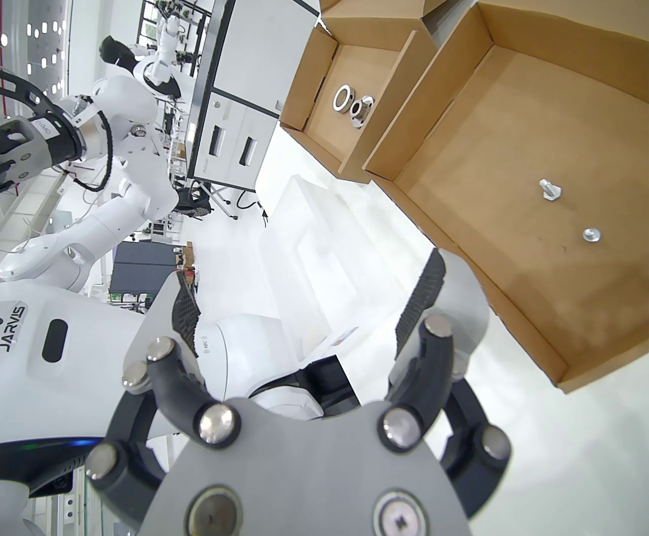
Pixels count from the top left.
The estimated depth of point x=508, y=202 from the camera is 9.9 inches.
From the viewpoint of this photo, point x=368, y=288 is 12.6 inches away.
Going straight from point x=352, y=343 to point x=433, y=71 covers 15.4 inches.
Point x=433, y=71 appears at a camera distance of 10.7 inches.
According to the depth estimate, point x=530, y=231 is 9.2 inches from the camera.
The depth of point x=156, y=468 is 2.5 inches.
